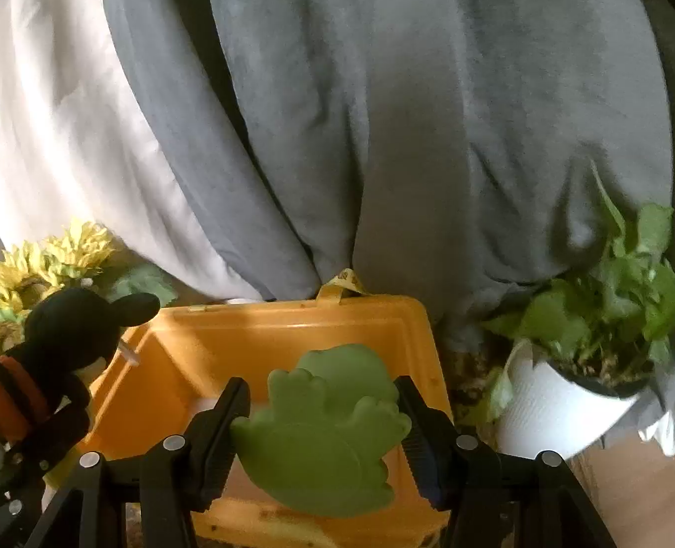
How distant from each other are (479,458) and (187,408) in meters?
0.36

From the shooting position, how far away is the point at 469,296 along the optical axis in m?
0.35

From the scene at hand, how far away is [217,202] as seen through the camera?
0.882 feet

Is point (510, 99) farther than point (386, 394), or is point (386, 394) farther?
point (510, 99)

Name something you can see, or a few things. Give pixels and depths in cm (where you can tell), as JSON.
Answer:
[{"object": "green plant", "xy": [588, 357]}, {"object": "flat green soft toy", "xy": [329, 437], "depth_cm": 7.6}, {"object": "plush", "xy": [62, 343], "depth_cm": 10.0}]

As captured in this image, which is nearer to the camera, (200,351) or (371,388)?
(371,388)

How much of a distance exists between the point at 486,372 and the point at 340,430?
0.33 meters

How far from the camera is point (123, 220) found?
11.50 inches

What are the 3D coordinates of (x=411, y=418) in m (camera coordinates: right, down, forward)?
(0.023, 0.043, 0.083)

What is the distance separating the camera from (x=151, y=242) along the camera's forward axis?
1.052 ft

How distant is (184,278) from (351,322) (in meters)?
0.22

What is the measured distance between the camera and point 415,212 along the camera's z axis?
0.780ft

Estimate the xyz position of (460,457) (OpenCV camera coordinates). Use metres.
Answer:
(0.032, 0.046, 0.064)

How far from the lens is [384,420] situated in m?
0.07

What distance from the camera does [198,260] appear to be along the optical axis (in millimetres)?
379

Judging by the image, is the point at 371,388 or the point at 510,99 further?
the point at 510,99

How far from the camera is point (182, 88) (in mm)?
195

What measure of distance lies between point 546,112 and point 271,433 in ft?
0.94
